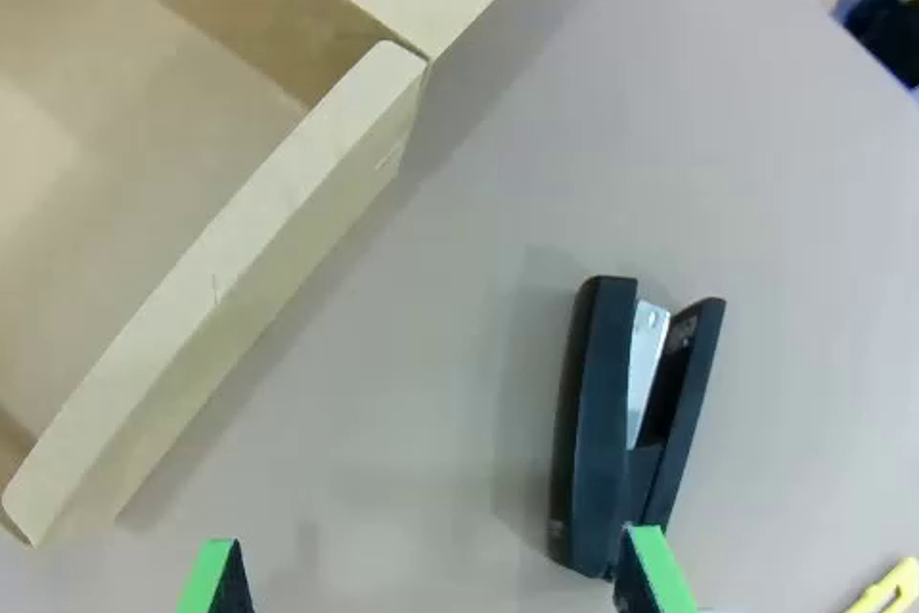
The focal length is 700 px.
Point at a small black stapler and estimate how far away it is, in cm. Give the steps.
Position in the image: (632, 422)
Edges: (557, 416), (690, 445)
Size in the image = sqrt((690 - 557)^2 + (445 - 416)^2) = 136 px
Real size: about 5.3 cm
Distance = focal length * real size / size in the image = 700 * 5.3 / 136 = 27.3 cm
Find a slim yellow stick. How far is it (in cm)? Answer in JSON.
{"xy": [872, 604], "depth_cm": 27.8}
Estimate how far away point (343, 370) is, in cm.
26.4
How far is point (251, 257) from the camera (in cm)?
18.0
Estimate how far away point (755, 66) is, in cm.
31.9
